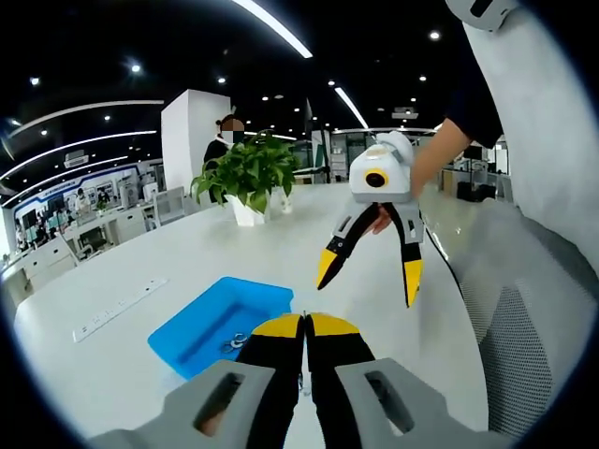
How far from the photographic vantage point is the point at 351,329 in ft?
0.27

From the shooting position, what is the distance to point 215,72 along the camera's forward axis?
2.37m

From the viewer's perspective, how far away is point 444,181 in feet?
14.41

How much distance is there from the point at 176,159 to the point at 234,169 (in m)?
3.15

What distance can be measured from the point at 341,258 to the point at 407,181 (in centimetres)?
12.5

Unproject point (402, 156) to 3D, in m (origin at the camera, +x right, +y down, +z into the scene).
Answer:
(0.118, -0.081, 0.203)

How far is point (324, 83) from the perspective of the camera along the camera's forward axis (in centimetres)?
337.7

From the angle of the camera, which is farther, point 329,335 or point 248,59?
point 248,59

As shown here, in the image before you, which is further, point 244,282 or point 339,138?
point 339,138

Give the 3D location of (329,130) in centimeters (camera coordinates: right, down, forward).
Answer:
(82.1, -291.2, 557.2)

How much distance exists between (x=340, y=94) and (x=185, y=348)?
191.05 inches

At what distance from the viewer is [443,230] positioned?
254.7 cm

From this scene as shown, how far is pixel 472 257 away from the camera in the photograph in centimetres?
26.4

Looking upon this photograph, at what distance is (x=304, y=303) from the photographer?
0.957ft

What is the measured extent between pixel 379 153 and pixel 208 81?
3899 millimetres

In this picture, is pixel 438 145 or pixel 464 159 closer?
pixel 438 145

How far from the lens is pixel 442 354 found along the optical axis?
15.0cm
